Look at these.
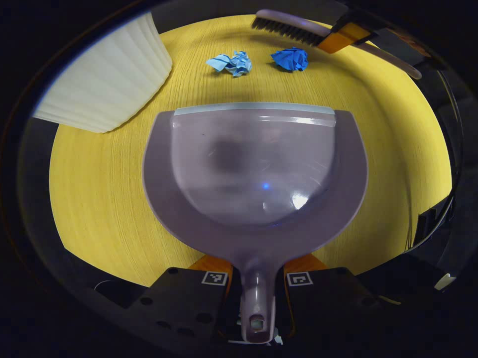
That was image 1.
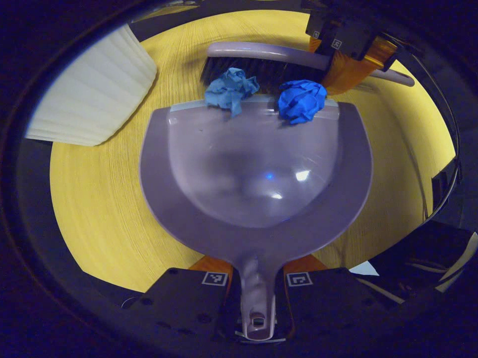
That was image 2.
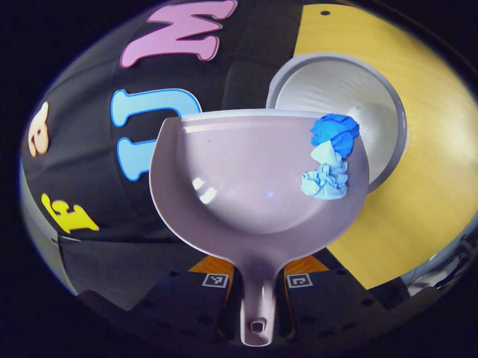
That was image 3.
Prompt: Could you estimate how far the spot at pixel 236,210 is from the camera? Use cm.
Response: 14.8 centimeters

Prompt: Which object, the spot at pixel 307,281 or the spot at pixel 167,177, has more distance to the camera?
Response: The spot at pixel 167,177

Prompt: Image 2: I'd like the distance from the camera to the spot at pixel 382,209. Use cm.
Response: 13.0 centimeters

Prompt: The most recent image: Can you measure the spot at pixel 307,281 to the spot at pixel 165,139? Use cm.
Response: 18.1 centimeters

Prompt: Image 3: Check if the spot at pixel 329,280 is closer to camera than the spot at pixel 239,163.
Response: Yes

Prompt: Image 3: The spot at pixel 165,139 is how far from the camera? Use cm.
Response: 14.9 centimeters

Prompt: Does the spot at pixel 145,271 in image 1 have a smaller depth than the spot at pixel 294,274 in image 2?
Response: No

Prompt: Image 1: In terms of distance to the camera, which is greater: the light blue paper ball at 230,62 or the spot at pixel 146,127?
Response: The spot at pixel 146,127

